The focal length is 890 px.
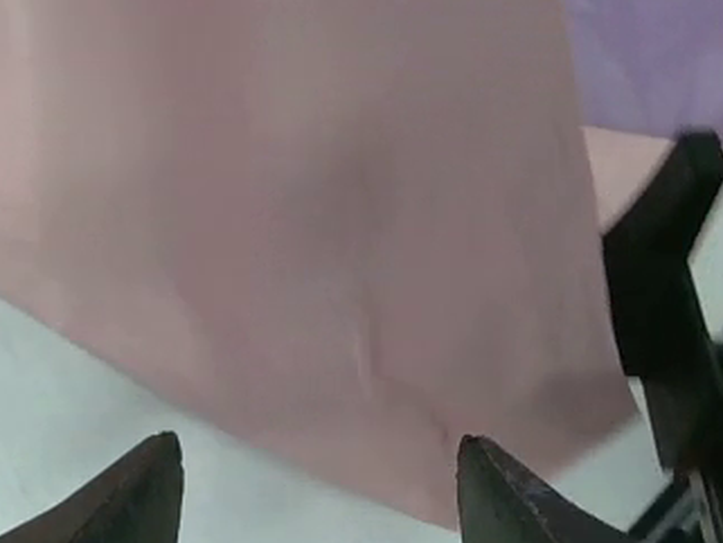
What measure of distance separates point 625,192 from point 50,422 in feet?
1.185

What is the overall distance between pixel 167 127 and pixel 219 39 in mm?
38

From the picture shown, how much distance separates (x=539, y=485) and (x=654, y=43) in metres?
0.477

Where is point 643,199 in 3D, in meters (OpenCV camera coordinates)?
(0.087, -0.022, 0.279)

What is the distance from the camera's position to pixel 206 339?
357mm

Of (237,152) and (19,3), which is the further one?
(237,152)

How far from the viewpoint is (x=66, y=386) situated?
32.3 cm

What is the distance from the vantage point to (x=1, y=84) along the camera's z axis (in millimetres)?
311

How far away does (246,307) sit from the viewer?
362mm

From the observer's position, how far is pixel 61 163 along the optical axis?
12.69 inches

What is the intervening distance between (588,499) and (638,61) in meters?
0.258

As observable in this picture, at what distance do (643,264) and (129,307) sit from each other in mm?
188

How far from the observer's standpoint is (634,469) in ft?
1.811

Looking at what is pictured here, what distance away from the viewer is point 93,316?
1.084 ft

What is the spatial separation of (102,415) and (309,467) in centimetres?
10.3

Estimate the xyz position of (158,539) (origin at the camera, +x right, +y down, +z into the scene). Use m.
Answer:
(-0.030, 0.039, 0.125)

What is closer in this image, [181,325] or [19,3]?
[19,3]

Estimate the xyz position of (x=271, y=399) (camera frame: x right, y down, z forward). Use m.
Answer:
(-0.039, 0.055, 0.373)

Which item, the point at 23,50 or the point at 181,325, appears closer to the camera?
the point at 23,50

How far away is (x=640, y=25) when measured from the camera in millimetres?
534

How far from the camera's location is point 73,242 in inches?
12.82
